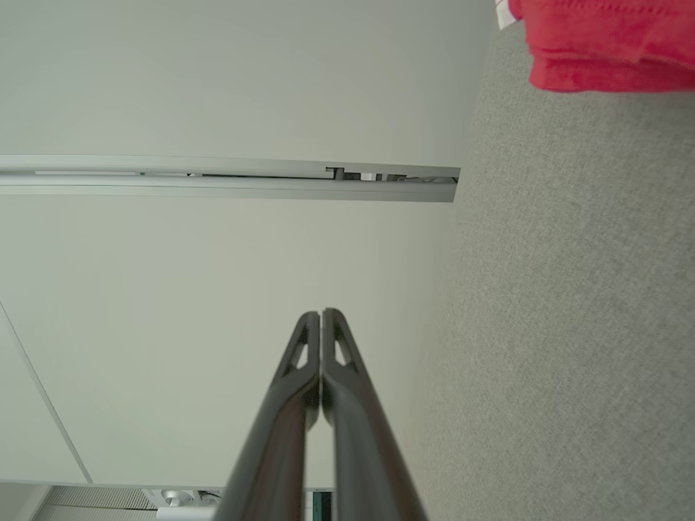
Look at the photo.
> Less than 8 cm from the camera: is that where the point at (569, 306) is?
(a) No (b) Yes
(a) No
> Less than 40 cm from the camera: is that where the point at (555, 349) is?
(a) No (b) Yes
(b) Yes
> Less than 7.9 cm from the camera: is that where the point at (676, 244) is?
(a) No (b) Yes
(a) No
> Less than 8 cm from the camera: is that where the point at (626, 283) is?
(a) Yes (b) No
(b) No
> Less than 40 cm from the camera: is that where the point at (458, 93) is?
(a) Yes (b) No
(b) No
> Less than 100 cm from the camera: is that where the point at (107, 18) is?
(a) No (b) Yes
(b) Yes
